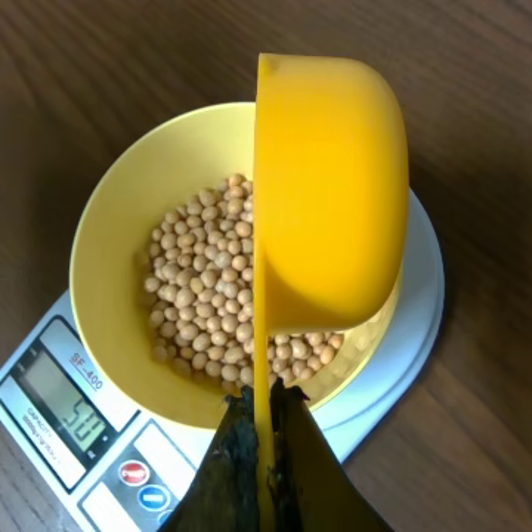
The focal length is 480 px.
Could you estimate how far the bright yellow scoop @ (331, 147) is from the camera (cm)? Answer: 8.9 cm.
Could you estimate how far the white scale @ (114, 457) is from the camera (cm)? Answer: 22.1 cm.
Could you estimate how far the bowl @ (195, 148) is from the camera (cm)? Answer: 19.6 cm.
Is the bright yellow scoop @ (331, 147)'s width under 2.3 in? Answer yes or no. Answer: Yes.
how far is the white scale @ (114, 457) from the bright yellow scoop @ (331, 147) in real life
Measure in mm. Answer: 190 mm.
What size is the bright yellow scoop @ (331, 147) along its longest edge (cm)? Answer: 5.7 cm.
